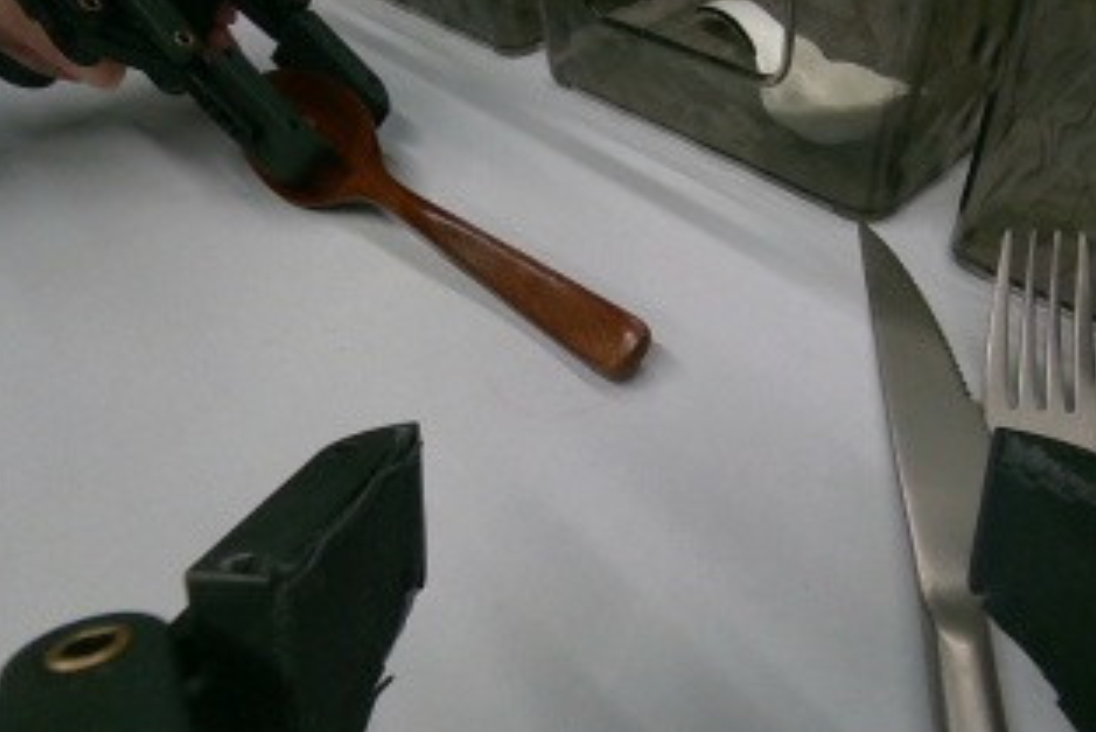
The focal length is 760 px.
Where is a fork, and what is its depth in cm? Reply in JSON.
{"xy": [1048, 408], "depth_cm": 16.4}
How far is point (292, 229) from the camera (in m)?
0.24
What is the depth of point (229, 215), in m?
0.25
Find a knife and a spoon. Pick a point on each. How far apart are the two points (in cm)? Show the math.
Knife: pixel (936, 418), depth ≈ 16.6 cm
Spoon: pixel (828, 99), depth ≈ 20.0 cm
Offset across the image ≈ 8.5 cm
Depth offset = 20.0 - 16.6 = 3.4 cm
Straight-line distance = sqrt(offset across the image^2 + depth offset^2) = sqrt(8.5^2 + 3.4^2) = 9.2 cm
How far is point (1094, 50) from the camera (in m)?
0.15
